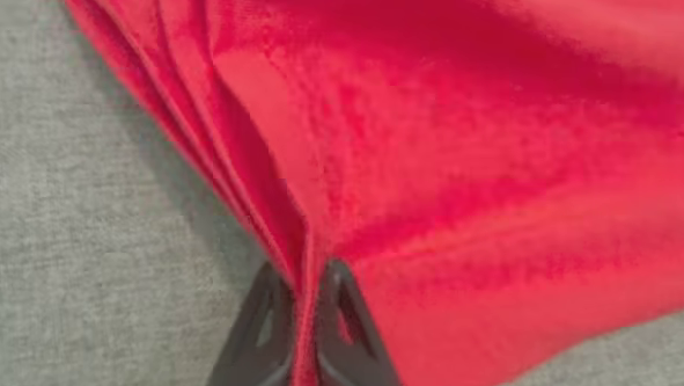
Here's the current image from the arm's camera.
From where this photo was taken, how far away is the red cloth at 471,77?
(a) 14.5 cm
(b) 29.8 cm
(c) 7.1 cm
a

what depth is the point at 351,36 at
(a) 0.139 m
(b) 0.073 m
a

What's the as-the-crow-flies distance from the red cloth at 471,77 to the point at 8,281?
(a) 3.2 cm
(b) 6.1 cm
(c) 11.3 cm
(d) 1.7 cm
c

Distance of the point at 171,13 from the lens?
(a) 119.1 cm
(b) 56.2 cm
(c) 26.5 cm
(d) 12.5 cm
d

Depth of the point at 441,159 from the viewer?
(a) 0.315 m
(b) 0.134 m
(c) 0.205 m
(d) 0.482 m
b

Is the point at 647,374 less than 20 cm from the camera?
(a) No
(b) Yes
b

